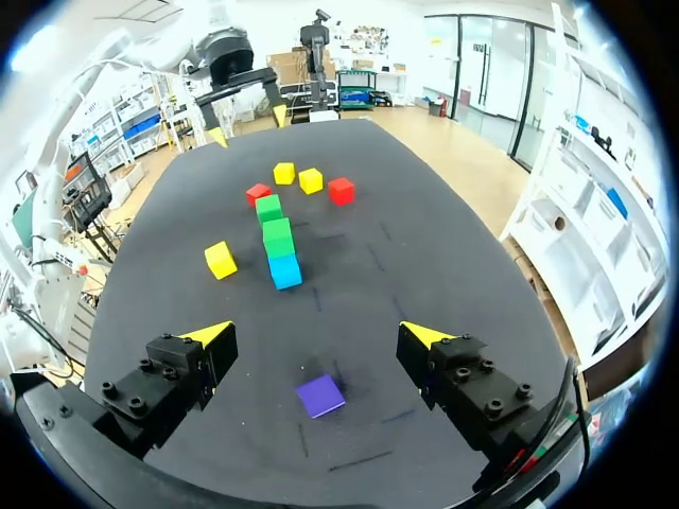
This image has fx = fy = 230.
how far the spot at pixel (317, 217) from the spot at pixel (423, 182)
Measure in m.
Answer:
Somewhere around 0.225 m.
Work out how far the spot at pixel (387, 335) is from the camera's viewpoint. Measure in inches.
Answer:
The spot at pixel (387, 335) sits about 8.2 in away.
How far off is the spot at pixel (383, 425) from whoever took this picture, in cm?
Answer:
Approximately 14.7 cm.
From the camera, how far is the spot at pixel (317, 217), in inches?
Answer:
Looks like 13.1 in.
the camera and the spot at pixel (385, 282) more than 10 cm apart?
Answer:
Yes.
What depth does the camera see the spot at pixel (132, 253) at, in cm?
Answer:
About 30.3 cm from the camera.
